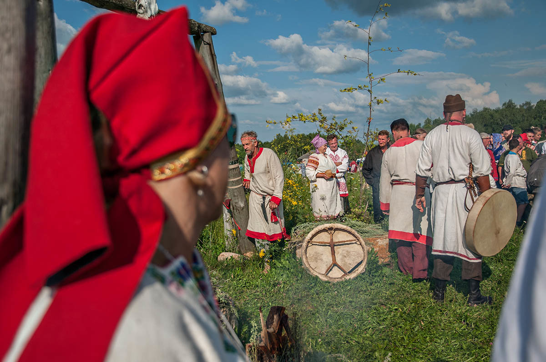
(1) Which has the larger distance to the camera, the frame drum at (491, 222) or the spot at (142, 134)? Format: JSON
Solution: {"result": "frame drum at (491, 222)"}
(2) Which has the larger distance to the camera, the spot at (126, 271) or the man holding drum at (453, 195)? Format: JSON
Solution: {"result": "man holding drum at (453, 195)"}
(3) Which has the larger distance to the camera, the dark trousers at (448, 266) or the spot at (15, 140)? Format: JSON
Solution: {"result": "dark trousers at (448, 266)"}
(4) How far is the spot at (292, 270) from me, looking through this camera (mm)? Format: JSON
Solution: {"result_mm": 5381}
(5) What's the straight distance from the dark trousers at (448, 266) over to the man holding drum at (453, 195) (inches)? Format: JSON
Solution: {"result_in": 26.7}
